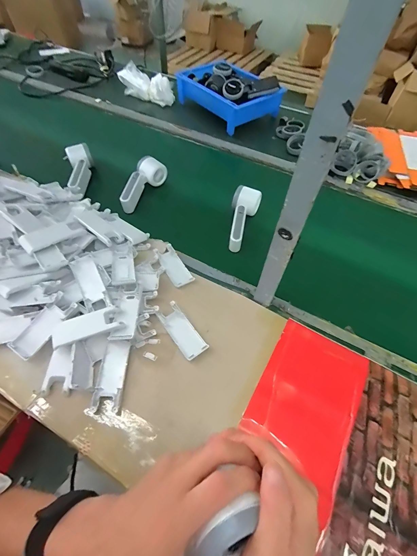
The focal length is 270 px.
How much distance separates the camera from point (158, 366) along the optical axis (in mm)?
418

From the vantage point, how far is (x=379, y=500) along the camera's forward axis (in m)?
0.335

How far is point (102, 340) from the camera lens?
0.423m

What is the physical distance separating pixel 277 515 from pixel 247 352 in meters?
0.264

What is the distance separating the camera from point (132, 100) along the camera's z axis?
0.947 metres

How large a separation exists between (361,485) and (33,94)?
145.9cm

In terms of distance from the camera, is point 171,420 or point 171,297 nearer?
point 171,420

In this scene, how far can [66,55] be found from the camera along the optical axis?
1177mm

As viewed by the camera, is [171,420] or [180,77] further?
[180,77]

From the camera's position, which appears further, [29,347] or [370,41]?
[29,347]

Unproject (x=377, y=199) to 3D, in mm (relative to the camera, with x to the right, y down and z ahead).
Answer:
(428, -199, 680)

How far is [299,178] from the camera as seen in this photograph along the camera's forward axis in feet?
0.921

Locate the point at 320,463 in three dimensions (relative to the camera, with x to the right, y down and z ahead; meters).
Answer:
(0.147, 0.244, 0.352)

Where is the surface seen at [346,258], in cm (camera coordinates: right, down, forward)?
(35.9, -5.1, 69.8)

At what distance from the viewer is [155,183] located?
672 mm

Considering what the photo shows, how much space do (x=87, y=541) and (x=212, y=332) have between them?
0.288 meters

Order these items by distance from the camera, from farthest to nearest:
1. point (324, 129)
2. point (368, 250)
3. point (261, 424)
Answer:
point (368, 250) → point (261, 424) → point (324, 129)

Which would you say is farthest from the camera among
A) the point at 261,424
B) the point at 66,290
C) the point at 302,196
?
the point at 66,290

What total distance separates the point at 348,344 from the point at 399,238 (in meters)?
0.363

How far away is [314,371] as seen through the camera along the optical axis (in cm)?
41.9

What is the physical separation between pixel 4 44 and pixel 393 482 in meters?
1.935

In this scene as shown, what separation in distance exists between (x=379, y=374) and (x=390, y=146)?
659 mm

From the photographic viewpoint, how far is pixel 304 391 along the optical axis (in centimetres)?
40.4
